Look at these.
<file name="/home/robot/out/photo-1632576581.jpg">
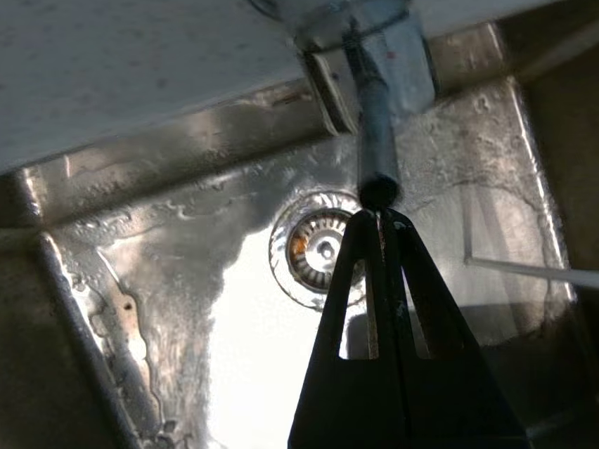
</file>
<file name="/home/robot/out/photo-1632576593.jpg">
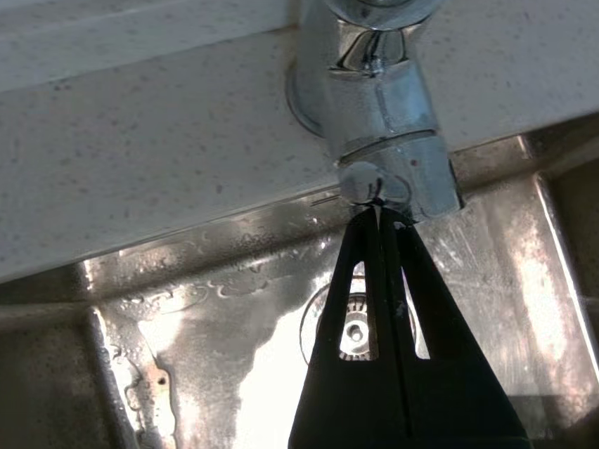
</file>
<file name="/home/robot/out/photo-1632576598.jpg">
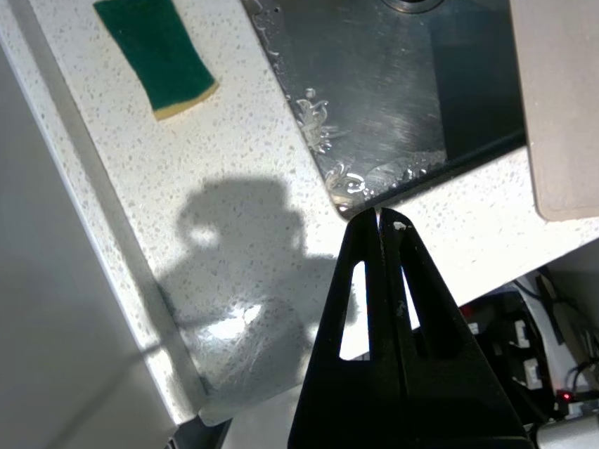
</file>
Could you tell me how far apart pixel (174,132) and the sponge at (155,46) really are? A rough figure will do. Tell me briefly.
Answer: 7 cm
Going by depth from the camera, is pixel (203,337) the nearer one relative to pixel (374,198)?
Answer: Yes.
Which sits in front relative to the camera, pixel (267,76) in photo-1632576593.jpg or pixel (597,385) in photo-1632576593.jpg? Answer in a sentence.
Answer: That would be pixel (267,76) in photo-1632576593.jpg.
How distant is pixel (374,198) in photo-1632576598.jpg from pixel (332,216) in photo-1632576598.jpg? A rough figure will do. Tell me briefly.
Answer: roughly 23 cm
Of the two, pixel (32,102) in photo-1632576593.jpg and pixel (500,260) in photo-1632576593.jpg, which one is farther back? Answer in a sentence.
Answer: Pixel (500,260) in photo-1632576593.jpg is further away.
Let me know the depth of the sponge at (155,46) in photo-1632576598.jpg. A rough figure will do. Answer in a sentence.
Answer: The depth is 37 cm.
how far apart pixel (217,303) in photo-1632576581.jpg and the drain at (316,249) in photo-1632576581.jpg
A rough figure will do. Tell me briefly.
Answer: Around 11 cm, point to point.
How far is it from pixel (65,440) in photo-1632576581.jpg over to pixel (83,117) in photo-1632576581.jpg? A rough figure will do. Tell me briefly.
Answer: Roughly 28 cm in a straight line.
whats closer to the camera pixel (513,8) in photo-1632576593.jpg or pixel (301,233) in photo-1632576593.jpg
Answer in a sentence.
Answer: That would be pixel (513,8) in photo-1632576593.jpg.
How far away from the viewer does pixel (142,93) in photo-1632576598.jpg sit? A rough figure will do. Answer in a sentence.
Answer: The camera is 38 cm from pixel (142,93) in photo-1632576598.jpg.
